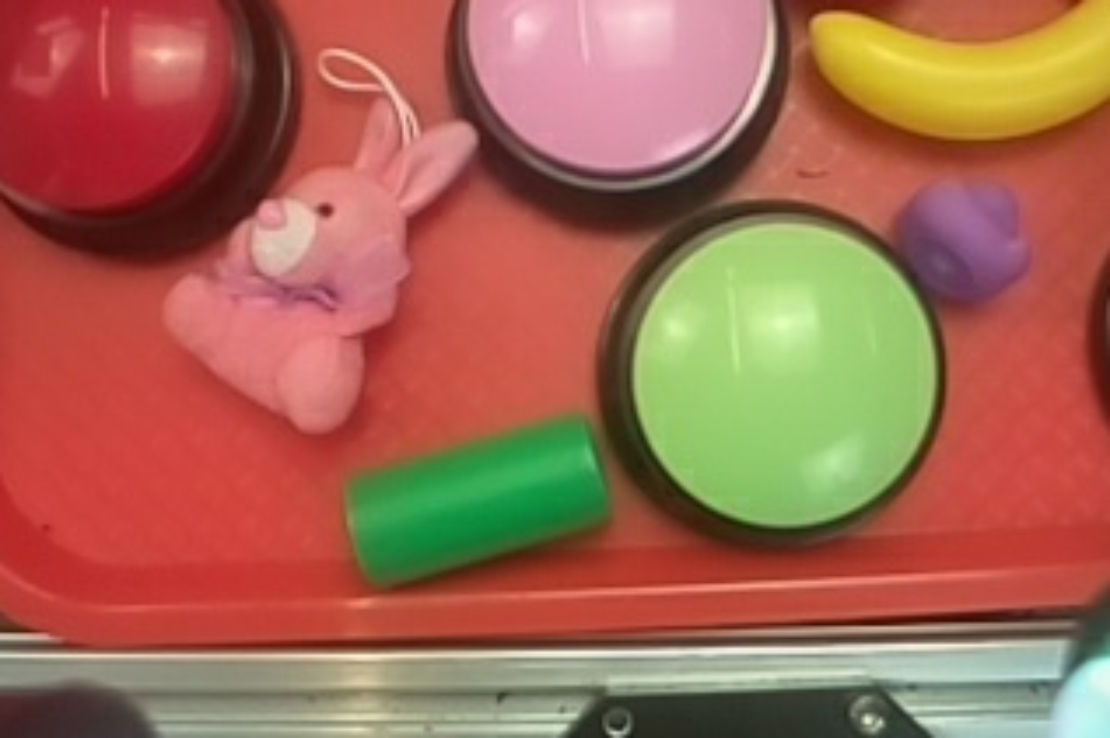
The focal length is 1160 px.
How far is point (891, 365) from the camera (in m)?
0.273
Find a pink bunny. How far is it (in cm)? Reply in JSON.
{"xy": [299, 278], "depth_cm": 27.1}
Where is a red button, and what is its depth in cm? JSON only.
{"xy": [120, 82], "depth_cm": 27.1}
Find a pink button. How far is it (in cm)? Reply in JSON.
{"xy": [614, 36], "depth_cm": 27.3}
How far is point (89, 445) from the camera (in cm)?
29.5
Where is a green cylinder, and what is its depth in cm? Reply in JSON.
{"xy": [481, 501], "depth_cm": 27.4}
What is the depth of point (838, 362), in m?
0.271
